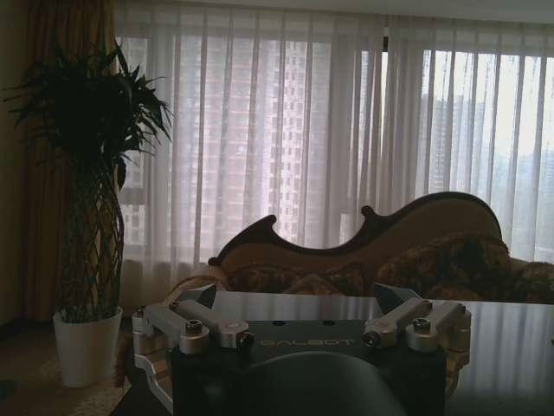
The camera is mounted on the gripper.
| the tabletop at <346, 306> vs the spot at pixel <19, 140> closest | the tabletop at <346, 306> |
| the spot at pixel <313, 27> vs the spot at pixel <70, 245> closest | the spot at pixel <70, 245> |
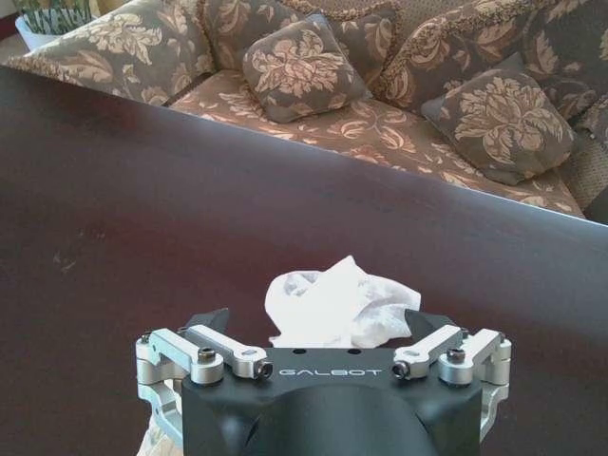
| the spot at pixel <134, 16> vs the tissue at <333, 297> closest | the tissue at <333, 297> |
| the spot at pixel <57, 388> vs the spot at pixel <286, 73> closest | the spot at pixel <57, 388> |
